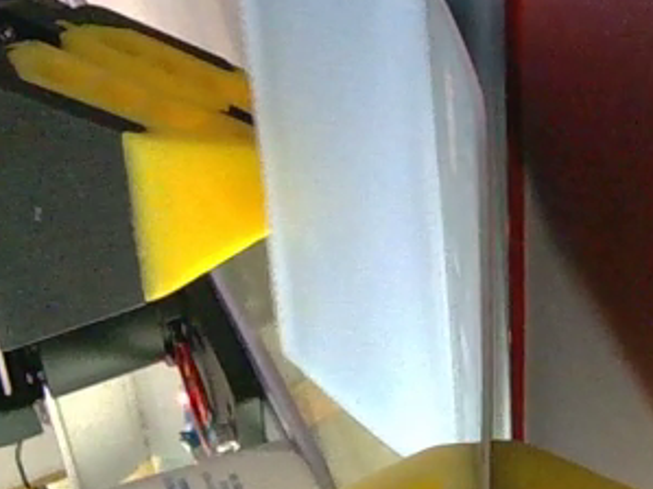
(1) Tell me the distance between the camera and the surface at (239, 97).
Solution: 19.5 cm
(2) Which object, the surface at (46, 160) or the surface at (313, 84), has more distance to the camera?
Solution: The surface at (46, 160)
(3) Please determine how far apart the surface at (313, 84) and the surface at (239, 97) are.
Solution: 6.7 cm
(4) Depth of the surface at (250, 27) from the viewer?
Solution: 14.3 cm
(5) Say whether the surface at (632, 129) is located less than 4 cm from the camera that shot this. Reply YES or NO.
Solution: NO
(6) How far into the scene is the surface at (363, 387), counting from the camera?
Solution: 14.8 cm
(7) Work out how far the surface at (302, 204) is from the camera's viewpoint.
Solution: 14.6 cm
